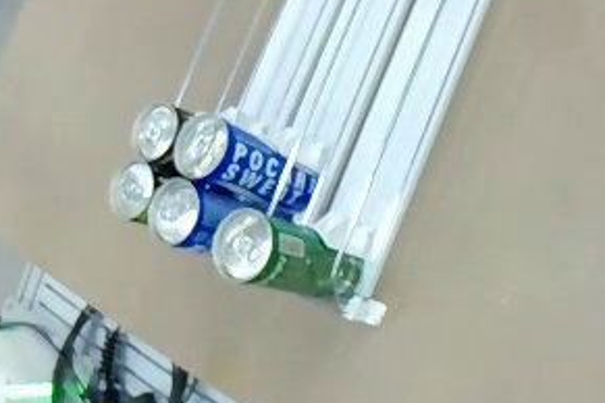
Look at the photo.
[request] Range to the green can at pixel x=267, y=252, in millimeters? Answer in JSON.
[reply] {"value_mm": 509}
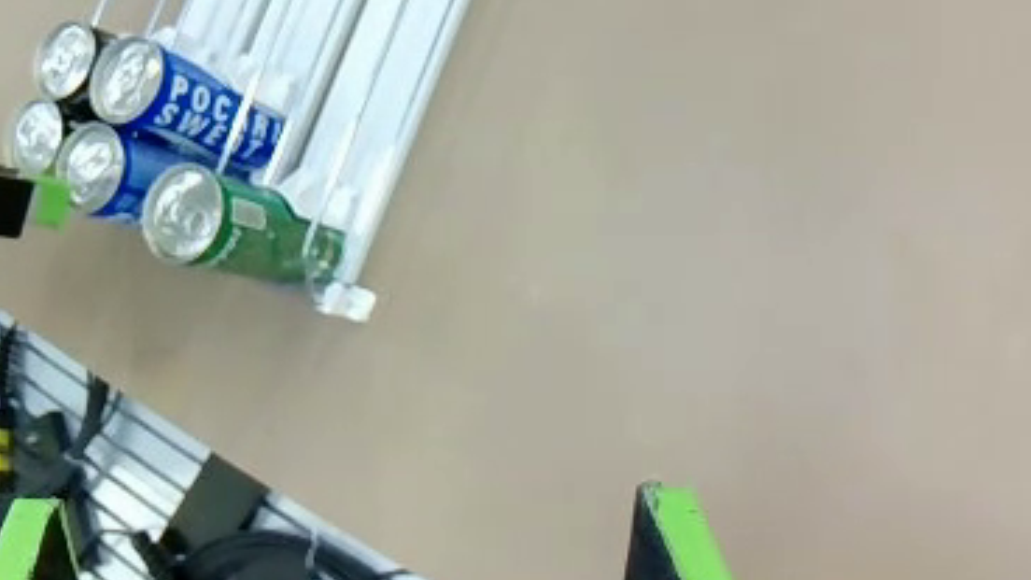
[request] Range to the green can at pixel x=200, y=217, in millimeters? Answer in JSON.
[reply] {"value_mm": 514}
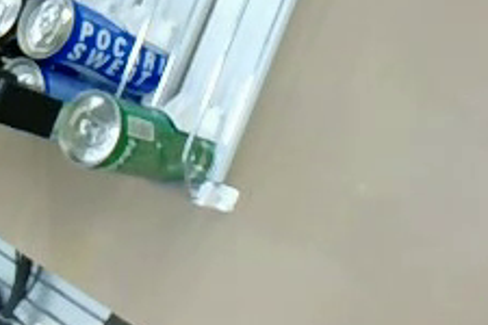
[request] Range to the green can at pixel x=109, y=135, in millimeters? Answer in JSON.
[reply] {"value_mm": 512}
